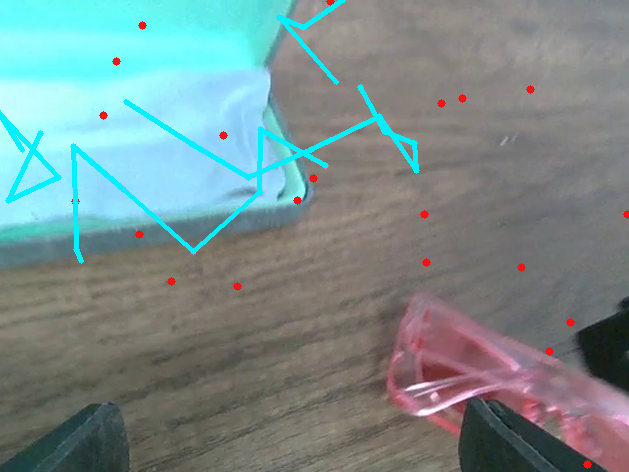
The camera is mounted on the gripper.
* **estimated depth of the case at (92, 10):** 7 inches
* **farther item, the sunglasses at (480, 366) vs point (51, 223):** the sunglasses at (480, 366)
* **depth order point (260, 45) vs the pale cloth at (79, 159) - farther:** point (260, 45)
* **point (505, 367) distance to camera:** 8 inches
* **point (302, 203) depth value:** 8 inches
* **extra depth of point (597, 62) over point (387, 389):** 8 inches
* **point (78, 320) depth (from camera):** 6 inches
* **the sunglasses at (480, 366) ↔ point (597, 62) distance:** 11 inches
